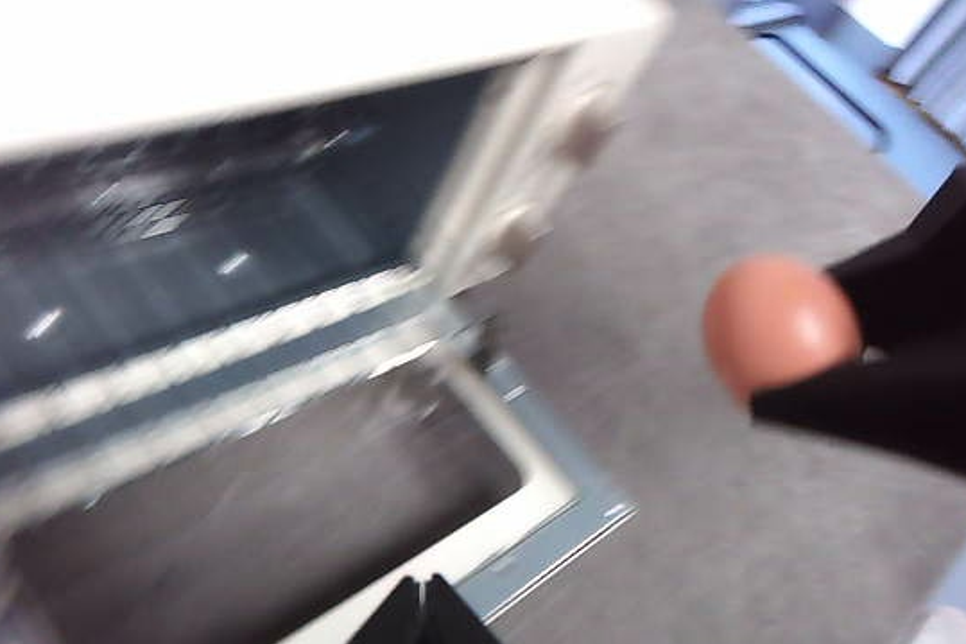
Is it false that the toaster oven seen at 169,225 is closer to the camera than the egg seen at 782,338?
(A) yes (B) no

A

To get the egg seen at 782,338 centred in the shot as soon as possible, should the camera turn right or left?
(A) left (B) right

B

With a horizontal ruler's zero at the left edge of the photo, which has the larger reading, the egg seen at 782,338 or the toaster oven seen at 169,225?
(A) the egg (B) the toaster oven

A

Were the two exactly the same model, which would appear tinier in this gripper's view, the toaster oven seen at 169,225 or the egg seen at 782,338?
(A) the egg (B) the toaster oven

B

